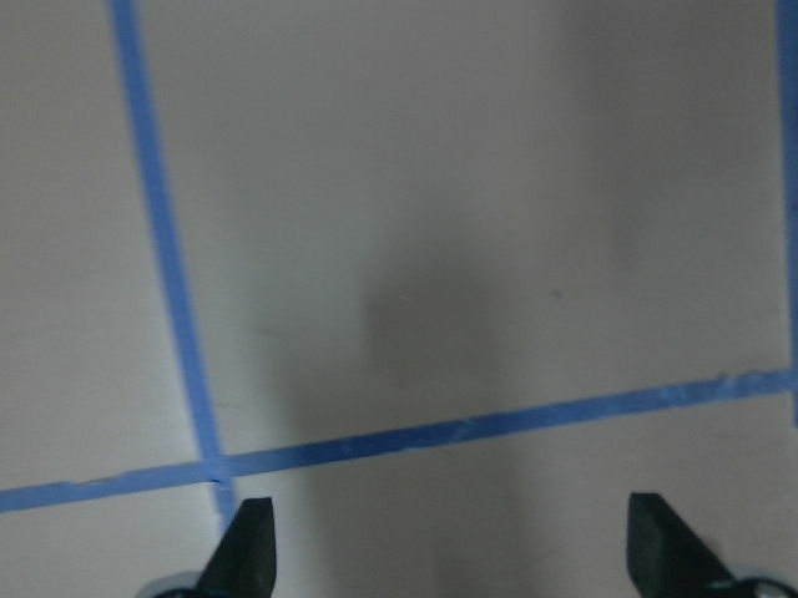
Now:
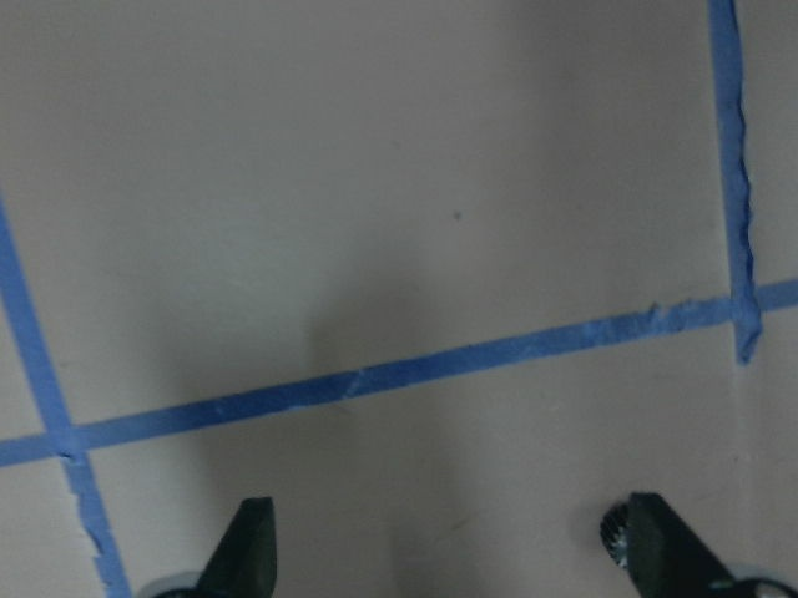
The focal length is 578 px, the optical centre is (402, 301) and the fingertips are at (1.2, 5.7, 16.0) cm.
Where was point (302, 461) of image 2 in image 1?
[411, 495]
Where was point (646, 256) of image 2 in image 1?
[717, 332]
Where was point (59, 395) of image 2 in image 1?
[214, 430]
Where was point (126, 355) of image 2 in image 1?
[272, 400]
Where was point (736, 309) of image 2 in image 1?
[794, 380]
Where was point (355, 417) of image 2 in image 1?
[460, 460]
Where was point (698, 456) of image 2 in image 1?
[756, 507]
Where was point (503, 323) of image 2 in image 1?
[591, 385]
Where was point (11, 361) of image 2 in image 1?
[179, 401]
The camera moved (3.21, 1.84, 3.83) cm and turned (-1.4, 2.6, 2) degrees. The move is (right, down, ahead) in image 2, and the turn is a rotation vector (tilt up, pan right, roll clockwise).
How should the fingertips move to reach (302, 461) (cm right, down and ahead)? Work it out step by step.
Match in image 1: (411, 495)
Lens distortion: small
Without the rotation = (411, 495) rotated by (1.4, -2.6, -2) degrees = (391, 479)
Parallax in x = 391 - 302 = 89 px
Pixels from centre = 391 - 402 = -11 px
Depth = (focal length * move right - pixels from centre * move ahead) / parallax = (578 * 3.21 - (-11) * 3.83) / 89 = (1855.38 - (-42.13)) / 89 = 1897.51 / 89 = 21.3 cm
Right of the camera = (x - centre x) * depth / focal length = (302 - 402) * 21.3 / 578 = -3.7 cm
Down from the camera = (y - centre y) * depth / focal length = (461 - 301) * 21.3 / 578 = 5.9 cm
Offset = (right, down, depth) - fingertips = (-3.7, 5.9, 21.3) - (1.2, 5.7, 16.0) = (-4.9, 0.2, 5.3) cm
Between the fingers? no
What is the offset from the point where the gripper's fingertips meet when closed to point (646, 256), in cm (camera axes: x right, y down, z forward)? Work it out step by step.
Match in image 1: (717, 332)
Lens distortion: small
Without the rotation = (717, 332) rotated by (1.4, -2.6, -2) degrees = (684, 307)
Parallax in y = 307 - 256 = 51 px
Pixels from centre = 307 - 301 = 6 px
Depth = (focal length * move down - pixels from centre * move ahead) / parallax = (578 * 1.84 - 6 * 3.83) / 51 = (1063.52 - 22.98) / 51 = 1040.54 / 51 = 20.4 cm
Right of the camera = (x - centre x) * depth / focal length = (646 - 402) * 20.4 / 578 = 8.6 cm
Down from the camera = (y - centre y) * depth / focal length = (256 - 301) * 20.4 / 578 = -1.6 cm
Offset = (right, down, depth) - fingertips = (8.6, -1.6, 20.4) - (1.2, 5.7, 16.0) = (7.4, -7.3, 4.4) cm
Between the fingers? no
